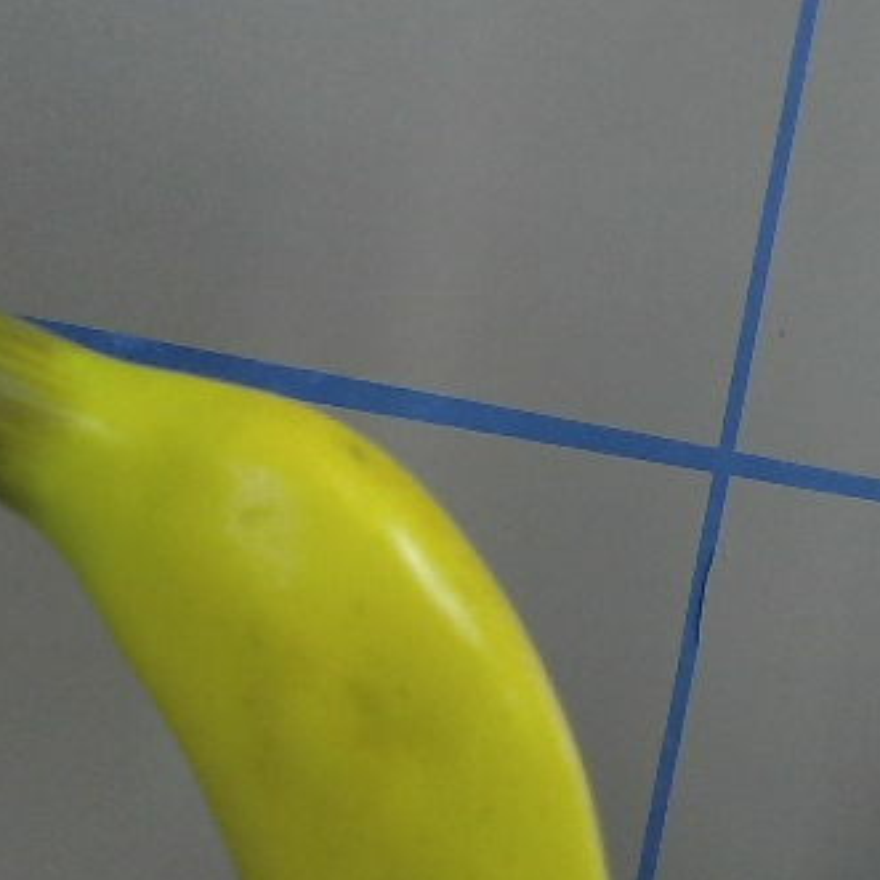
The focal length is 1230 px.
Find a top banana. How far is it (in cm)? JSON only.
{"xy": [336, 660], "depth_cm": 13.0}
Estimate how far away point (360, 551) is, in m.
0.14
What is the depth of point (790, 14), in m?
0.50
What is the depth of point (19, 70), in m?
0.33
